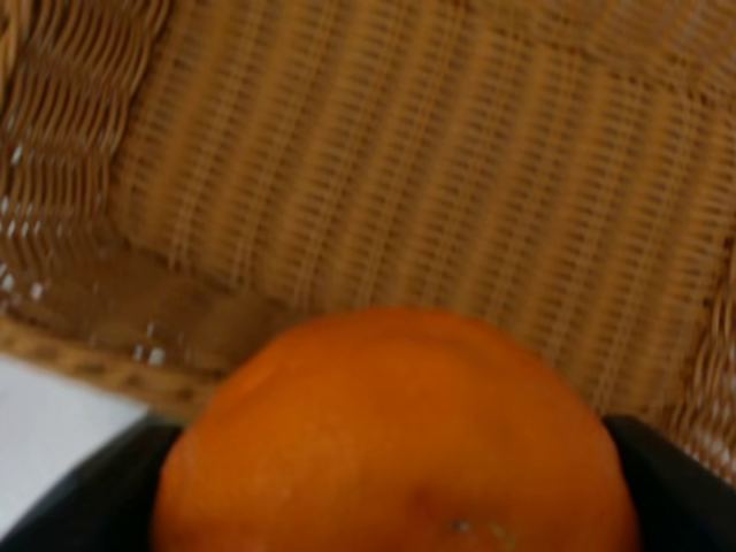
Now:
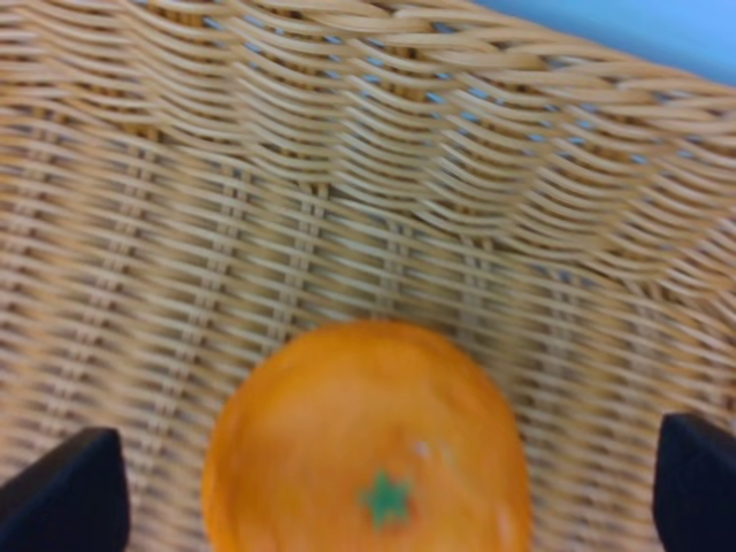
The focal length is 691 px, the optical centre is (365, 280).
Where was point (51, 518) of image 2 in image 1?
on the gripper
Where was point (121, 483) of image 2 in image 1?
on the gripper
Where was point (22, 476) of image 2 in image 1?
on the gripper
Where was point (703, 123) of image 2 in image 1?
out of view
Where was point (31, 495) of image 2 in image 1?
on the gripper
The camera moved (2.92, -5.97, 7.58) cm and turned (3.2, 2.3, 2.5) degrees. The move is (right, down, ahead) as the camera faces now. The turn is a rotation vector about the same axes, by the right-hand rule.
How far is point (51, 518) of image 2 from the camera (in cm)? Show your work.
In image 1: it moves with the camera, so can't triangulate
Estimated depth: about 9.5 cm
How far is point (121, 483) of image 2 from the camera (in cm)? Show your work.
In image 1: it moves with the camera, so can't triangulate
Estimated depth: about 11.8 cm
